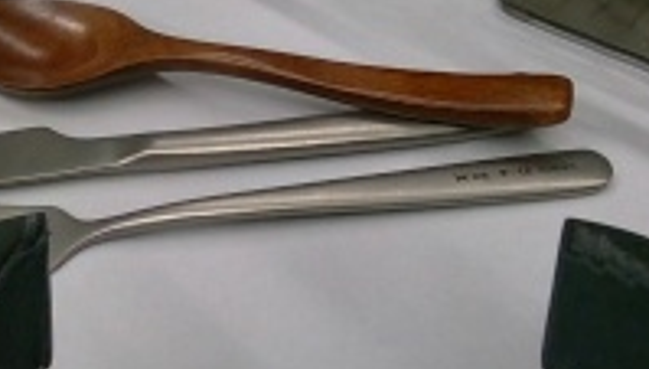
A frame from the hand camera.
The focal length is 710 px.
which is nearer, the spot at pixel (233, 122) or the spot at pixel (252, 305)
The spot at pixel (252, 305).
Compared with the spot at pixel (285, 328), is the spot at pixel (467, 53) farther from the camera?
Yes.
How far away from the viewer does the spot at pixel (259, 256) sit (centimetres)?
Roughly 16.8 cm.
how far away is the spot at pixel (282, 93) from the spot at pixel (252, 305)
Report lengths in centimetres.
Roughly 7.0 cm.
